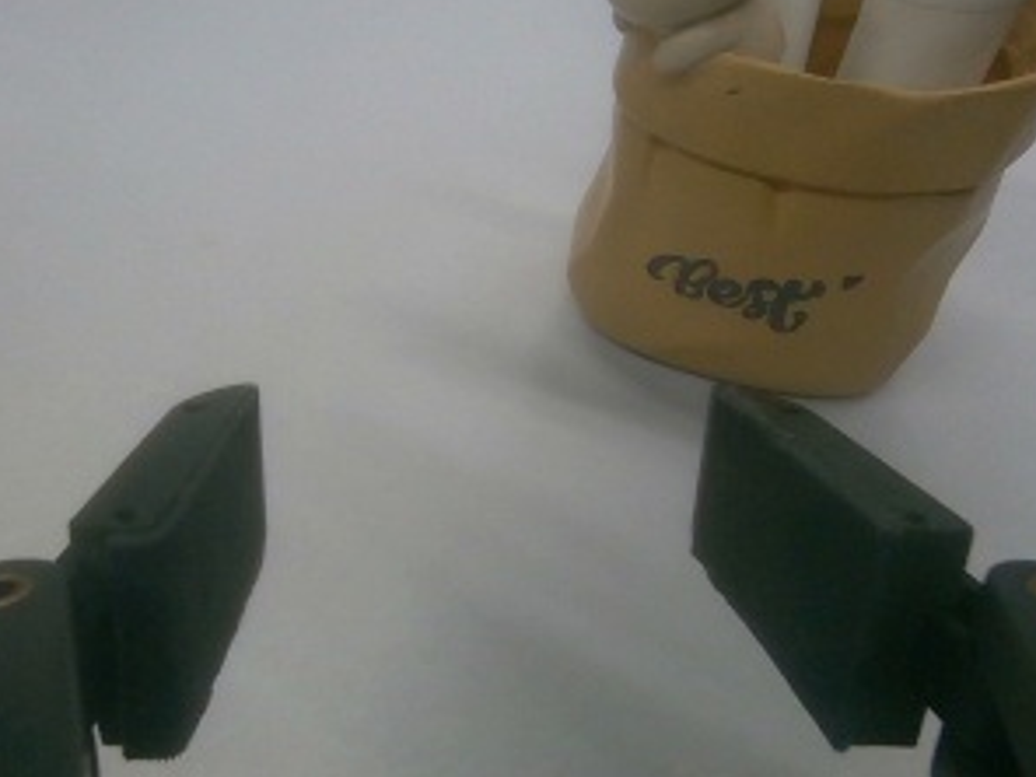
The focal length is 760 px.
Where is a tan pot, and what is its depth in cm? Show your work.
Position in the image: (789, 197)
Opposite edges: (617, 104), (991, 197)
Apparent span = √((991 − 617)² + (197 − 104)²) = 385 px
Actual span ≈ 6.8 cm
Depth = focal length × actual span / apparent span = 760 × 6.8 / 385 = 13.4 cm
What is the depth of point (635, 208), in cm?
15.7
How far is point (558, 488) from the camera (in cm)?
16.9
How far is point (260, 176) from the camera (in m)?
0.261
